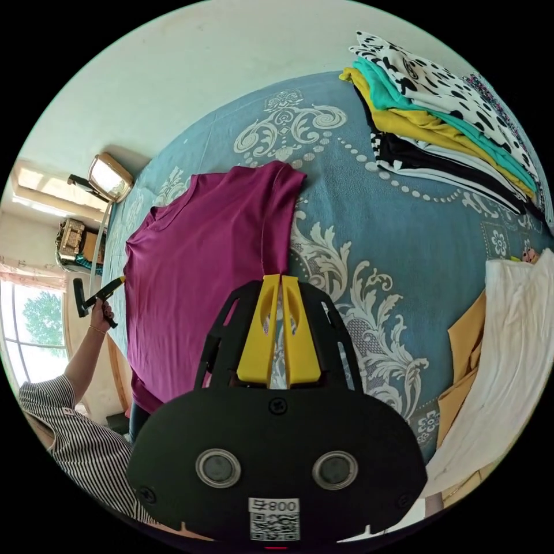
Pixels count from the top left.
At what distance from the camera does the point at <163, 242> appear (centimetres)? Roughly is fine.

approx. 32 centimeters

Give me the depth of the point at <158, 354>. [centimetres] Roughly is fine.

approx. 29 centimeters

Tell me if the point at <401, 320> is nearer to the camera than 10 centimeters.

no

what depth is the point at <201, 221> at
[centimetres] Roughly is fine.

approx. 27 centimeters

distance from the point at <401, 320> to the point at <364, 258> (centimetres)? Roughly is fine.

approx. 8 centimeters

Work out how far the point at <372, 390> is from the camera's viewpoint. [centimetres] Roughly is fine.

approx. 14 centimeters

